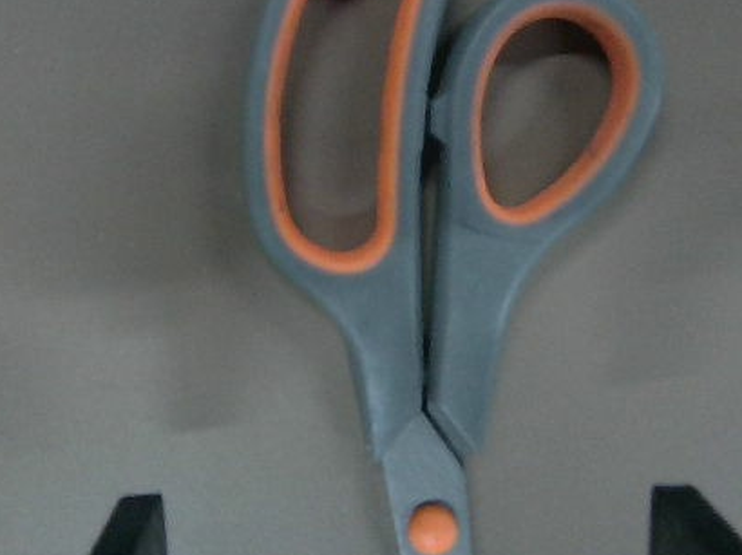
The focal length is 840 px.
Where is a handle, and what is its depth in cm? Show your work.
Pixel: (366, 286)
Opposite edges: (246, 170), (418, 180)
Size in the image = √((418 − 246)² + (180 − 170)²) = 172 px
Actual size ≈ 3.2 cm
Depth = focal length × actual size ÷ size in the image = 840 × 3.2 ÷ 172 = 15.6 cm
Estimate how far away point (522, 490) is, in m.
0.18
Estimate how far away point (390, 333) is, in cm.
16.2
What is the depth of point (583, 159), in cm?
16.6
